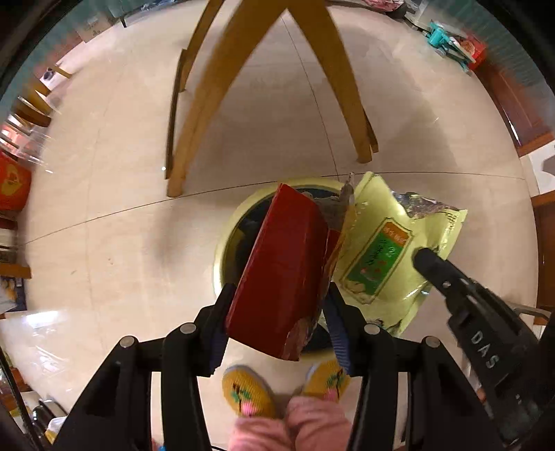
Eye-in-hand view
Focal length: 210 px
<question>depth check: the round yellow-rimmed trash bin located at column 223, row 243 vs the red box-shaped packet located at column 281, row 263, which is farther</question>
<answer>The more distant is the round yellow-rimmed trash bin.</answer>
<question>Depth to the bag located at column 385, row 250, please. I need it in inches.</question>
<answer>Estimated at 5.6 in.</answer>
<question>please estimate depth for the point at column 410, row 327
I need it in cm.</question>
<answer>Depth: 46.9 cm.</answer>
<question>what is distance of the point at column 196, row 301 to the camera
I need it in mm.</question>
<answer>Roughly 463 mm from the viewpoint.</answer>
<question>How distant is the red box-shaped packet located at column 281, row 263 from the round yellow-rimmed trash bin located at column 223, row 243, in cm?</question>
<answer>Just about 16.1 cm.</answer>
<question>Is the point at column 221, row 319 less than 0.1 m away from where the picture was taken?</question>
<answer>yes</answer>
